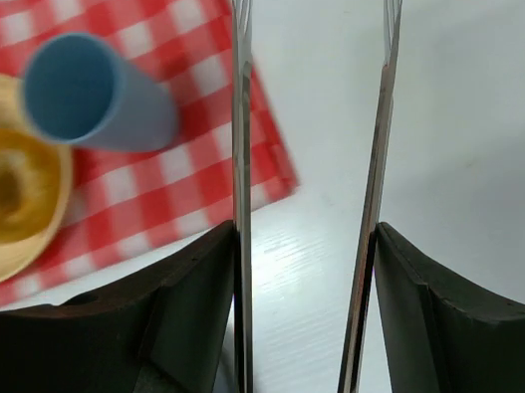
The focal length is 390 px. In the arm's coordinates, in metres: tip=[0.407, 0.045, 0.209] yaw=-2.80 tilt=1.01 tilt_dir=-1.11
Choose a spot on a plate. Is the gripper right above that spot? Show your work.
Plate: at (11, 258)
Where the gripper would land: (358, 232)
Error right in the image ≈ -0.320 m
Error up in the image ≈ -0.024 m
Image right, in the arm's axes = (cos(yaw), sin(yaw)) = (cos(-2.80), sin(-2.80)) = (-0.942, -0.335)
Image up, in the arm's axes = (-sin(yaw), cos(yaw)) = (0.335, -0.942)
Move = error right * image right + error up * image up = -0.320 * (-0.942, -0.335) + (-0.024) * (0.335, -0.942) = (0.293, 0.130) m
Target = tip + move = (0.407, 0.045) + (0.293, 0.130) = (0.700, 0.175) m
Length of the move = sqrt(0.293^2 + 0.130^2) = 0.321 m
Lined up (within 0.02 m)? 0.321 >= 0.02, so no
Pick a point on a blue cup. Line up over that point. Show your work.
Blue cup: at (87, 98)
Where the gripper would land: (358, 232)
Error right in the image ≈ -0.208 m
Error up in the image ≈ 0.105 m
Image right, in the arm's axes = (cos(yaw), sin(yaw)) = (cos(-2.80), sin(-2.80)) = (-0.942, -0.335)
Image up, in the arm's axes = (-sin(yaw), cos(yaw)) = (0.335, -0.942)
Move = error right * image right + error up * image up = -0.208 * (-0.942, -0.335) + 0.105 * (0.335, -0.942) = (0.231, -0.029) m
Target = tip + move = (0.407, 0.045) + (0.231, -0.029) = (0.638, 0.016) m
Length of the move = sqrt(0.231^2 + (-0.029)^2) = 0.233 m
Lined up before moving (within 0.02 m)? 0.233 >= 0.02, so no
